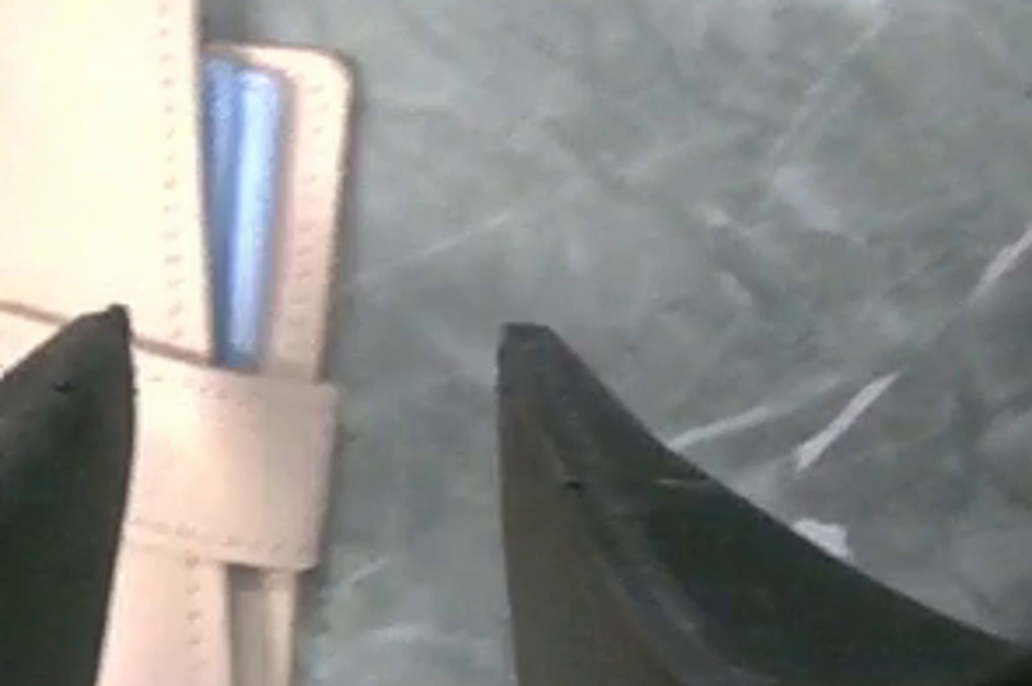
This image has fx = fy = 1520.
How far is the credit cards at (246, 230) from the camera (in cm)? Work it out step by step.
Real size ≈ 3.6 cm
Edges: (246, 64), (246, 365)
Size in pixels = 365 - 64 = 301 px
Depth = focal length · real size / size in pixels = 1520 · 3.6 / 301 = 18.2 cm
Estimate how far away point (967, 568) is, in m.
0.19
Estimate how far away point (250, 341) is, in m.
0.18
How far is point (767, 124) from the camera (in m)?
0.19
